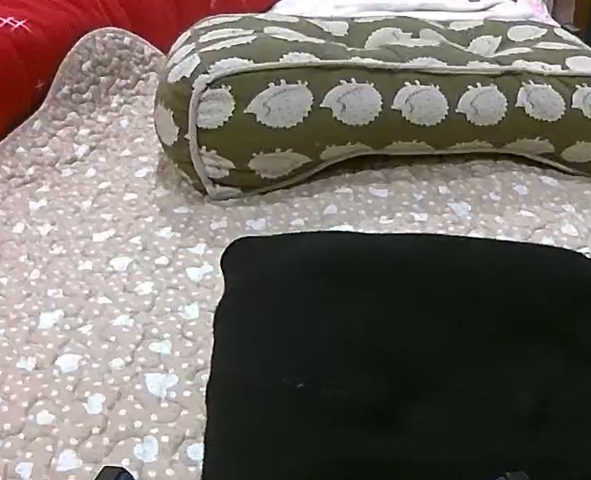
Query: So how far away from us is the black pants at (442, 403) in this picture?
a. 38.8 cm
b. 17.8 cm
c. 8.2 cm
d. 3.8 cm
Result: b.
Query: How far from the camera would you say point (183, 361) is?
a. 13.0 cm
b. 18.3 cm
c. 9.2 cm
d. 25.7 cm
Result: d.
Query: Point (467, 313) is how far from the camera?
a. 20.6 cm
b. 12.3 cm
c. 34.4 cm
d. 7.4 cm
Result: a.
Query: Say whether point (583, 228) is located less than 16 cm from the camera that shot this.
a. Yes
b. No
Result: b.
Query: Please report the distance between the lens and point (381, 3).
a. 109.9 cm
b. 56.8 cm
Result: a.
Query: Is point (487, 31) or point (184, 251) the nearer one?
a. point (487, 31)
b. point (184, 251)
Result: b.
